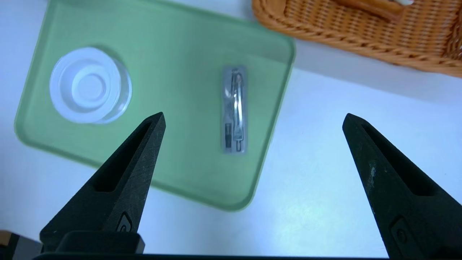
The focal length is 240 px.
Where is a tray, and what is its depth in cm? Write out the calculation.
Location: (173, 54)
Edges: (33, 55), (274, 127)
Apparent size = √((274 − 33)² + (127 − 55)²) = 252 px
Physical size ≈ 39.1 cm
Depth = focal length × physical size ÷ apparent size = 240 × 39.1 ÷ 252 = 37.2 cm
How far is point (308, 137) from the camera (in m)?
0.334
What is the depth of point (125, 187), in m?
0.075
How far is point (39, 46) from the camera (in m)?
0.364
